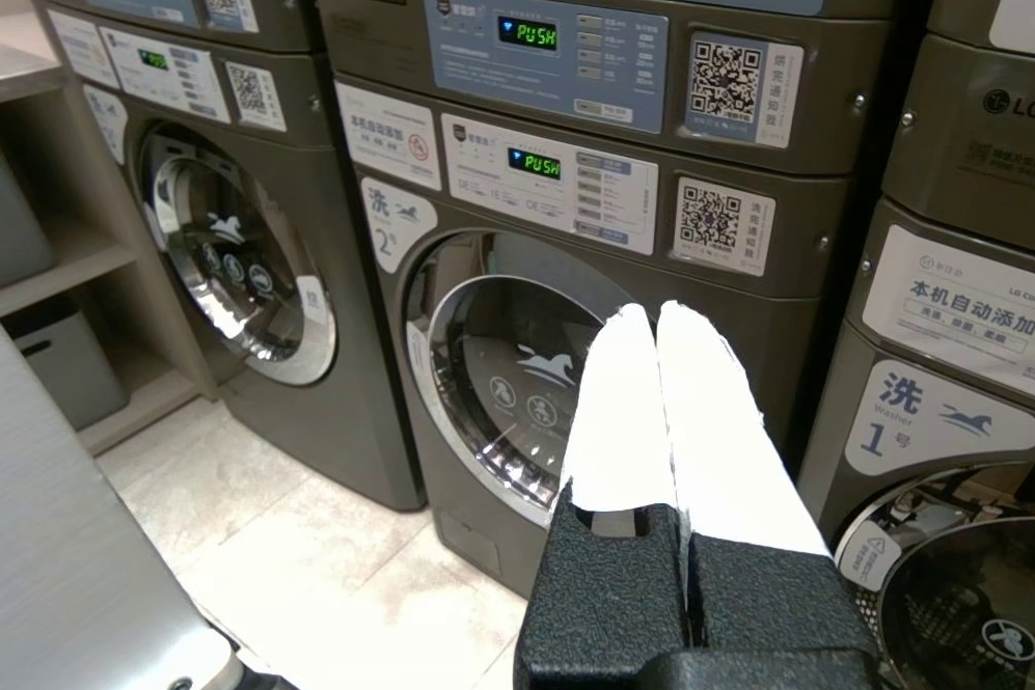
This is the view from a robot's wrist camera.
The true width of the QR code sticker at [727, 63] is 6 cm.
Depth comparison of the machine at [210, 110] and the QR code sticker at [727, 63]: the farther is the machine.
